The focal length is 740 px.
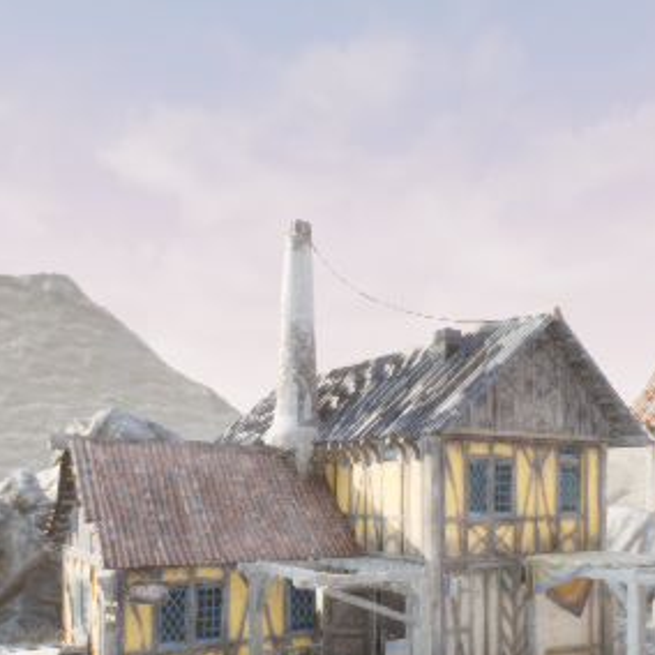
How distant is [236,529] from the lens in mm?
17191

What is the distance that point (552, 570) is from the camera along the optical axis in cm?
1619

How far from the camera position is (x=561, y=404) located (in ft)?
60.3

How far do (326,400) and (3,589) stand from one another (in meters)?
11.5

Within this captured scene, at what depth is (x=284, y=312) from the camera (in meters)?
21.1

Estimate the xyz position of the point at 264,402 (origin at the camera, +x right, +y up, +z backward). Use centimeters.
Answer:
(-241, -311, -2785)

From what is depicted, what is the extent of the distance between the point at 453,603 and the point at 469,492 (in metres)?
2.55

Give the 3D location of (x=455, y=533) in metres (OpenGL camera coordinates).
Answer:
(2.92, -4.82, -16.26)

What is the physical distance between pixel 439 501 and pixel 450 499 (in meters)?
0.35

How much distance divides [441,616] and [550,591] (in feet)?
11.2

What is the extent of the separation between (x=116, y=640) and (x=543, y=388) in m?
11.5

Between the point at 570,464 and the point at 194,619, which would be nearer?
the point at 194,619

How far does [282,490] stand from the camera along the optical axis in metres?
19.0

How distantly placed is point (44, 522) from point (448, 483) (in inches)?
558

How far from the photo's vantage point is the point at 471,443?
16971 mm

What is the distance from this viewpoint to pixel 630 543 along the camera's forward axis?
57.3 m

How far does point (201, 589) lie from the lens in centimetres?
1605

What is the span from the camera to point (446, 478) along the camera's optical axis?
16396 mm

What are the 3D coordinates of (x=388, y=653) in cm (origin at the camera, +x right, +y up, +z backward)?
(174, -932, -1953)
